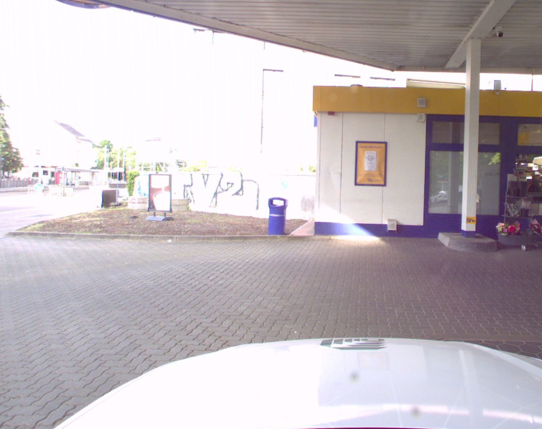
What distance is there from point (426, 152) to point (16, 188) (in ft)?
171

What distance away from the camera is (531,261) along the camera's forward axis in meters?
6.36

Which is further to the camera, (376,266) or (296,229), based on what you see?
(296,229)

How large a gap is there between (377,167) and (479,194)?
8.28 ft

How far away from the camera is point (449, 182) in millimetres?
8672

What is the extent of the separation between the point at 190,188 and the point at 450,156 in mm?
13867

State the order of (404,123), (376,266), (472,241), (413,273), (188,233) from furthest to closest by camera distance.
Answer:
(188,233)
(404,123)
(472,241)
(376,266)
(413,273)

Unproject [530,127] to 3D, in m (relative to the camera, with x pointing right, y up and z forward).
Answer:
(6.93, 2.26, 9.22)

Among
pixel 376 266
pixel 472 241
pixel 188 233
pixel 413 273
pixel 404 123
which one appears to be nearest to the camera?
pixel 413 273

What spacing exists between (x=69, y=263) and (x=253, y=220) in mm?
6972

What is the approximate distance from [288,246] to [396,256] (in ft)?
8.15

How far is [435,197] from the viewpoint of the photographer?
877 cm

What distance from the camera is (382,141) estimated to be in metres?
8.88

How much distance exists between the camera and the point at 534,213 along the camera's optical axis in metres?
8.02

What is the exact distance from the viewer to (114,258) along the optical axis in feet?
28.5

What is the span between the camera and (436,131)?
28.4ft

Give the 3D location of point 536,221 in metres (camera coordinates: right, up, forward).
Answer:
(5.64, -0.18, 7.40)

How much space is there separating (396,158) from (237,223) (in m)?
5.96

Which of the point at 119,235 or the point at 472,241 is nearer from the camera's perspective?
the point at 472,241

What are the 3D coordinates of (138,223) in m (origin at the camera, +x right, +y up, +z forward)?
(-3.89, -0.25, 13.10)

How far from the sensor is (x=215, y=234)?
10.5m

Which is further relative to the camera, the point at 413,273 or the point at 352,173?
the point at 352,173

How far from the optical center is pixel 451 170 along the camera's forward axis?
8647mm
